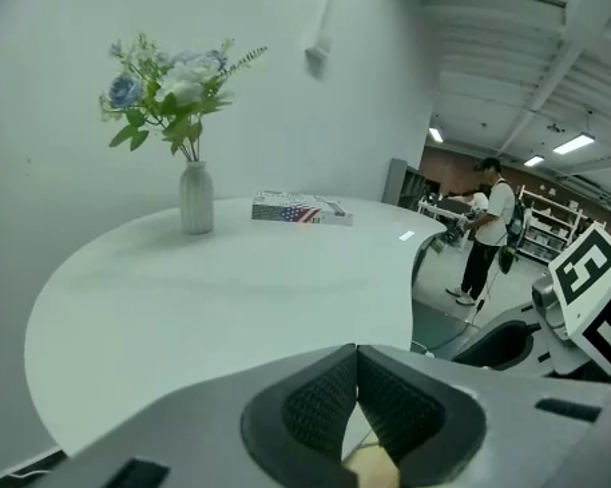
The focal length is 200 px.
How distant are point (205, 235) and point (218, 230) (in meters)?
0.035

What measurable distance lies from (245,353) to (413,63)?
192.0 centimetres

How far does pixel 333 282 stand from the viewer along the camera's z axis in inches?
10.87

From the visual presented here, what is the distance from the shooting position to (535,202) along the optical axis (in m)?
2.827

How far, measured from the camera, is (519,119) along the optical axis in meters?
1.789

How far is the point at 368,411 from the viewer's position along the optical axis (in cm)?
8.0

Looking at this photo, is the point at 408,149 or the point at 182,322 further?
the point at 408,149

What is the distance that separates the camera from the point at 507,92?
1.469 meters

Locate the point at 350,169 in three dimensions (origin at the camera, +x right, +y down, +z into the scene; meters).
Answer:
(0.237, -0.413, 1.047)

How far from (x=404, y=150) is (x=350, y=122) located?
0.919 m

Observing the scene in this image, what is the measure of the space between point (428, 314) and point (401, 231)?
114.2 centimetres

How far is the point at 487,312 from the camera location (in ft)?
5.219

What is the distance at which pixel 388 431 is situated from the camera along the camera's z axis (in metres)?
0.064

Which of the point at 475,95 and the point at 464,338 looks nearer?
the point at 464,338

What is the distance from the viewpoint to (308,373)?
70 millimetres

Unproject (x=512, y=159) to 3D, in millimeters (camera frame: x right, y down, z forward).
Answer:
(4841, -2145, 3058)

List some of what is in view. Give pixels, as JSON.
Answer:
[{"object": "person", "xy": [491, 235]}]

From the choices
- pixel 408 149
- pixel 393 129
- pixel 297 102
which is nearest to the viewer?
pixel 297 102
